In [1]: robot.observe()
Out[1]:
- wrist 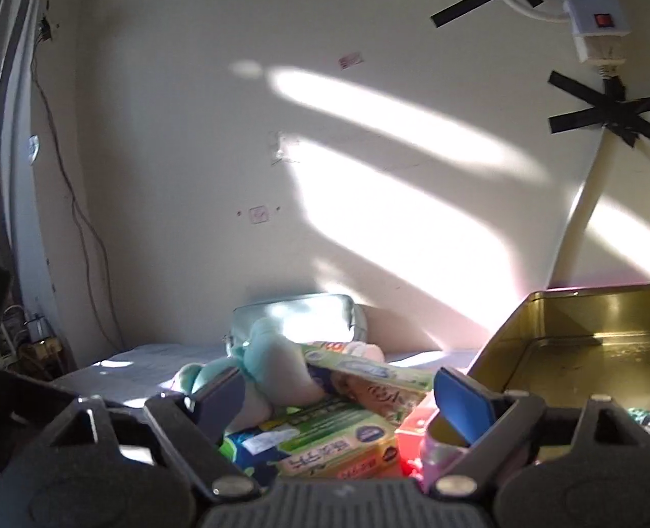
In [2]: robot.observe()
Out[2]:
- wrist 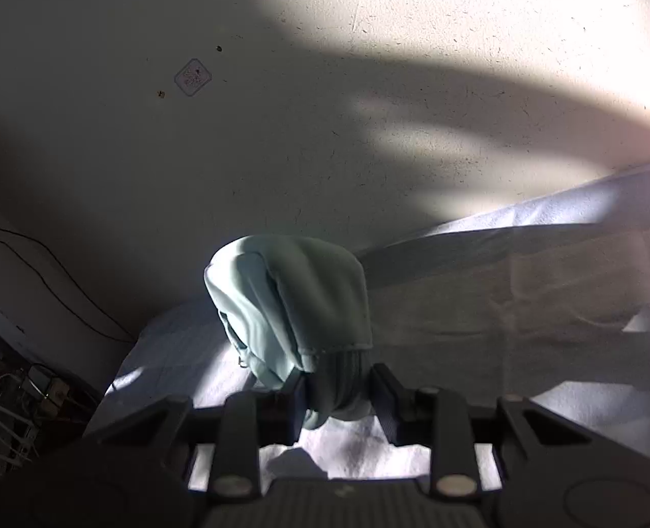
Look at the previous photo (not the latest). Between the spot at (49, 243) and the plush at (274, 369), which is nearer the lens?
plush at (274, 369)

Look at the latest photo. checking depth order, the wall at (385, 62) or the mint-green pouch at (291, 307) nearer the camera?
mint-green pouch

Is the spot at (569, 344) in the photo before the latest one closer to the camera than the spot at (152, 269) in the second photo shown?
Yes

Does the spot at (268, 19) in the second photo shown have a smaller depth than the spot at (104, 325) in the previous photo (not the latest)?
Yes

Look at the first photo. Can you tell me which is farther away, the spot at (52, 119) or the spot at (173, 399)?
spot at (52, 119)

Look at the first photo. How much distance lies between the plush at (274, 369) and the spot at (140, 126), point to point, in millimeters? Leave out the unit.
625

